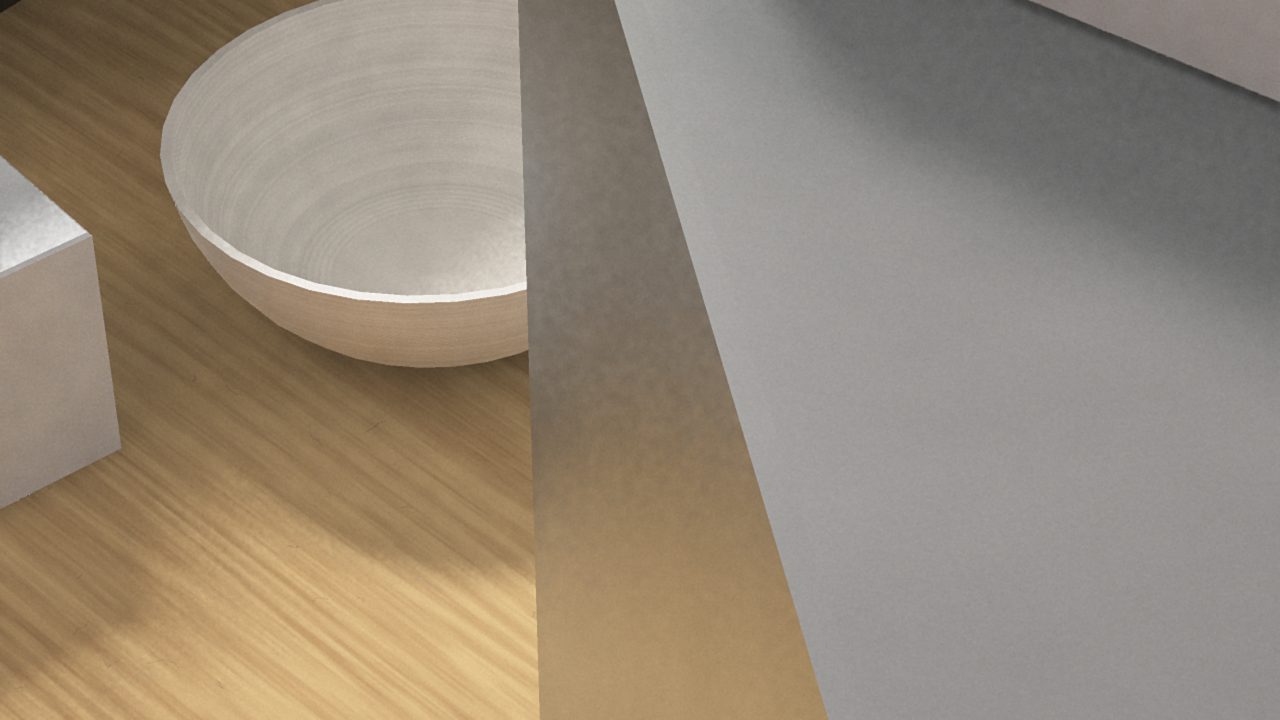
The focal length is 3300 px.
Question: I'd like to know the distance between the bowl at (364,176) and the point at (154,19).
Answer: About 12.0cm

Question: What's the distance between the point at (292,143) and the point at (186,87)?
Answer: About 4.4cm

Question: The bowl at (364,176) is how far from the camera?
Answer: About 96.1cm

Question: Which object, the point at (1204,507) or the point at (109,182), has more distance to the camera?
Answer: The point at (109,182)

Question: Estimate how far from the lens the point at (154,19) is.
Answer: About 104.0cm

